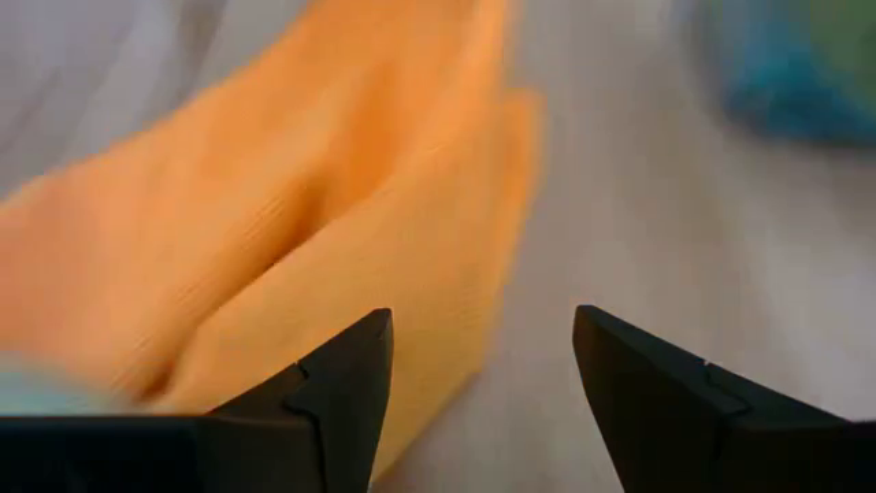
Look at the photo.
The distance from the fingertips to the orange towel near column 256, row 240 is 9.6 centimetres.
